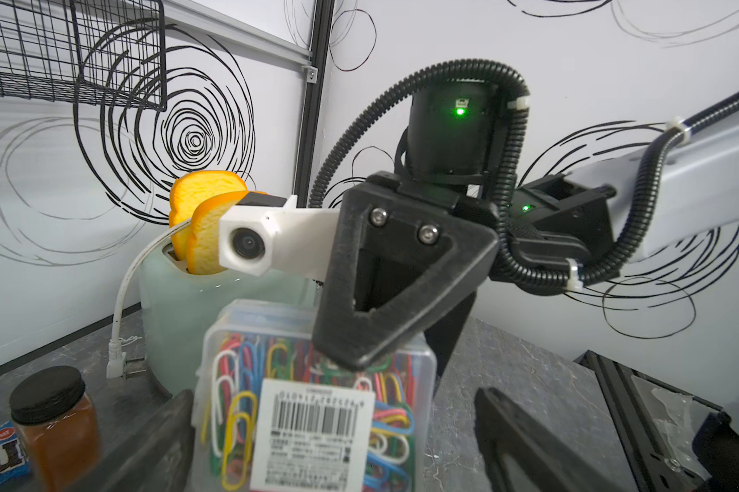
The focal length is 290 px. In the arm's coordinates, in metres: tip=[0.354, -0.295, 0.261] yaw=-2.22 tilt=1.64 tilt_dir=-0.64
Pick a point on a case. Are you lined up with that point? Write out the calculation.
Case: at (311, 405)
Going straight down, the gripper lands at: (337, 401)
Offset right in the image ≈ -0.009 m
Offset up in the image ≈ -0.012 m
Image right, in the arm's axes = (cos(yaw), sin(yaw)) = (cos(-2.22), sin(-2.22)) = (-0.605, -0.797)
Image up, in the arm's axes = (-sin(yaw), cos(yaw)) = (0.797, -0.605)
Move = offset right × image right + offset up × image up = -0.009 × (-0.605, -0.797) + (-0.012) × (0.797, -0.605) = (-0.004, 0.014) m
Goal = tip + move = (0.354, -0.295) + (-0.004, 0.014) = (0.350, -0.281) m
Distance to move = √((-0.004)² + 0.014²) = 0.015 m
Lined up (within 0.02 m)? 0.015 < 0.02, so yes
